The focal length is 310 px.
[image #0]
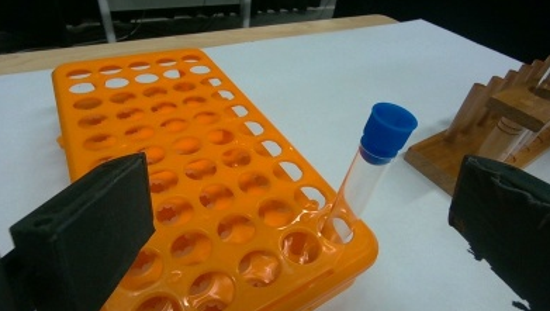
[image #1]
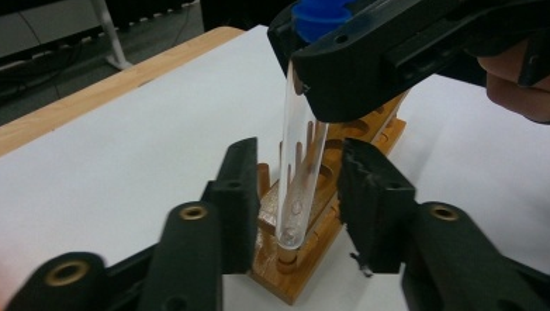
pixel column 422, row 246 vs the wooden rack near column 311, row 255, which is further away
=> I'd go with the wooden rack near column 311, row 255.
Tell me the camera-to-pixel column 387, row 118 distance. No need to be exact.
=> 243 millimetres, roughly.
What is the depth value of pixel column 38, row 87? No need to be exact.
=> Roughly 1588 millimetres.
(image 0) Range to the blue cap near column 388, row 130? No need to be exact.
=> The camera is 103 millimetres from the blue cap near column 388, row 130.
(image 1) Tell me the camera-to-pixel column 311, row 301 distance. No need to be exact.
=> About 221 millimetres from the camera.
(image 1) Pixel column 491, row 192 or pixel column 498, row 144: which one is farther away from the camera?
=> My answer is pixel column 498, row 144.
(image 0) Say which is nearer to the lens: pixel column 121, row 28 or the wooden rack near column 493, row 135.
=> The wooden rack near column 493, row 135 is the nearer one.
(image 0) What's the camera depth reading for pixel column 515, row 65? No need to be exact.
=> Roughly 499 millimetres.
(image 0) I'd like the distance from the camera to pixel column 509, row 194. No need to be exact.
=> Maybe 68 millimetres.
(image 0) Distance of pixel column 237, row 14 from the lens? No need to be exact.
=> I'd say 2260 millimetres.
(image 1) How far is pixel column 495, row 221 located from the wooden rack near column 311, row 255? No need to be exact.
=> Close to 175 millimetres.
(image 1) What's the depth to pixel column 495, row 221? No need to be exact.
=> Its depth is about 273 millimetres.
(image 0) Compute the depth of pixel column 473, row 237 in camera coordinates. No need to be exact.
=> That's 79 millimetres.
